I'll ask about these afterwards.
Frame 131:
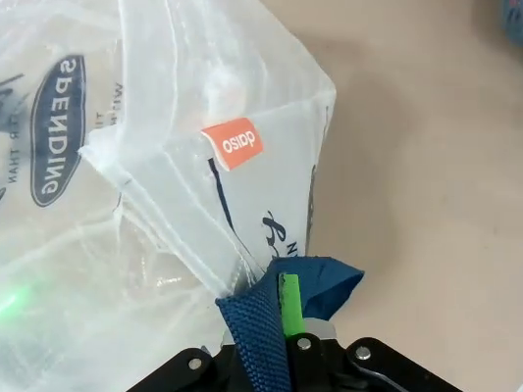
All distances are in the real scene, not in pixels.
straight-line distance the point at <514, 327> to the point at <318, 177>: 34.8 cm
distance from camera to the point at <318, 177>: 36.3 cm
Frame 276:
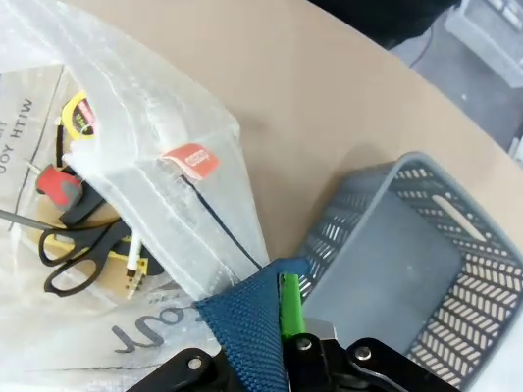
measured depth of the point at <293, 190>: 38.6 cm
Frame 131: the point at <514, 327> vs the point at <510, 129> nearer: the point at <510, 129>
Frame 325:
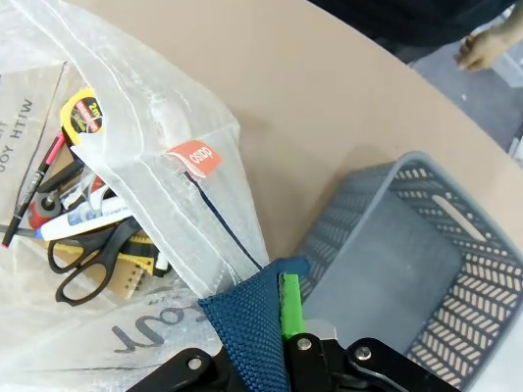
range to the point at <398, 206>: 40.4 cm
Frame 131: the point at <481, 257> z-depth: 35.8 cm
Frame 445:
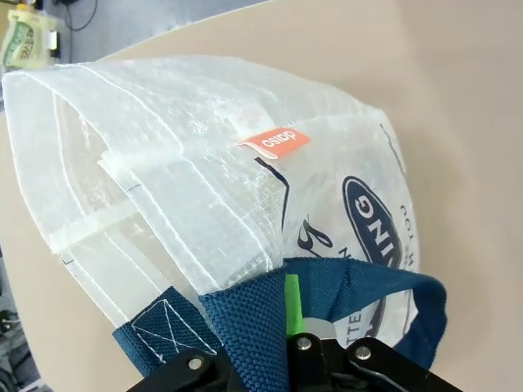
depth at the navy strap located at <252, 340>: 9.0 cm
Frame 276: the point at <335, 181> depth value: 39.4 cm
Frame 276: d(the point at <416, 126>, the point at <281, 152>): 17.4 cm
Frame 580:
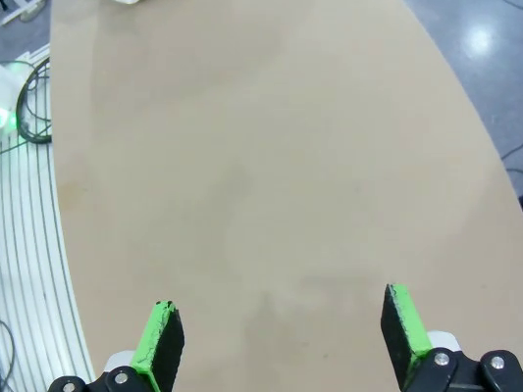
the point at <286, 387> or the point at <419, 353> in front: the point at <419, 353>
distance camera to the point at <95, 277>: 42.3 cm
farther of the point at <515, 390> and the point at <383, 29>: the point at <383, 29>
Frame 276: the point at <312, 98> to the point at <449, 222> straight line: 20.5 cm
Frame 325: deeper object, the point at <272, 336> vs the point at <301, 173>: the point at <301, 173>
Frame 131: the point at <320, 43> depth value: 32.6 cm
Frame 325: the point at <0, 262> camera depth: 32.6 cm
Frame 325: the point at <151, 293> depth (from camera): 34.1 cm
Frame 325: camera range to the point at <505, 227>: 43.2 cm
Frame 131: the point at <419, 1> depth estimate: 29.9 cm
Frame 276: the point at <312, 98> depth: 38.5 cm
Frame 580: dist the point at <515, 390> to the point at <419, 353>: 3.0 cm
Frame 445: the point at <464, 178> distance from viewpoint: 32.1 cm
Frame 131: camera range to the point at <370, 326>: 40.2 cm
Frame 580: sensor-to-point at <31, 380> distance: 52.9 cm
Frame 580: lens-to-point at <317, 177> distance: 42.5 cm
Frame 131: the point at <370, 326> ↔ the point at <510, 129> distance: 28.4 cm
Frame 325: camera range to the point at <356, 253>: 39.8 cm
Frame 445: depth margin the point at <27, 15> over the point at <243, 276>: 125.4 cm
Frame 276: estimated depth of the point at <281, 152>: 38.3 cm
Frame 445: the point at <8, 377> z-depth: 193.4 cm
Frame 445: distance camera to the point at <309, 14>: 35.1 cm
